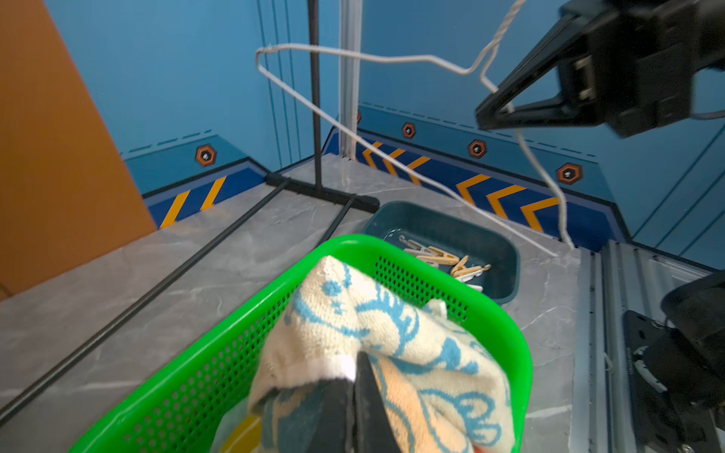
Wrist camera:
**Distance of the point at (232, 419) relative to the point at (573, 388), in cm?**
41 centimeters

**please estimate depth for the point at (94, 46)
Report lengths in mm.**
367 millimeters

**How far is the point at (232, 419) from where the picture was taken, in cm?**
26 centimeters

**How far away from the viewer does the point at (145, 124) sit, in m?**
0.45 meters

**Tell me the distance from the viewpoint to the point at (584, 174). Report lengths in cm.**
54 centimeters

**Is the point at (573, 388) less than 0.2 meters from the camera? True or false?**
false

